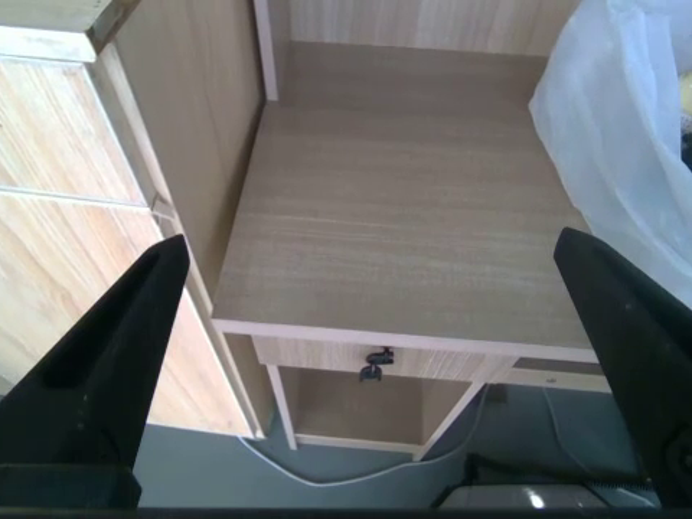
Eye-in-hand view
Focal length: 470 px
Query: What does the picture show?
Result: A gripper's view of a wood-grain desk with a white plastic bag on it, beside a light wooden cabinet.
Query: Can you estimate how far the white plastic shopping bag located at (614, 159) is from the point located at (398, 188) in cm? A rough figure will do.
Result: 20 centimetres.
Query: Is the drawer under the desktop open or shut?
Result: shut
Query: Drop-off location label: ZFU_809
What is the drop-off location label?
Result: ZFU_809
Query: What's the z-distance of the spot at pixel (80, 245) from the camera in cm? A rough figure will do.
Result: 41 centimetres.
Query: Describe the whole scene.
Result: The camera looks down at a pale wood-grain desk, with two black gripper fingers at the left and right edges. A translucent white plastic bag sits on the right of the desktop, and a light wooden cabinet stands on the left. Below the desktop are a drawer with a dark fitting, an open compartment, and pale cables on a grey floor.
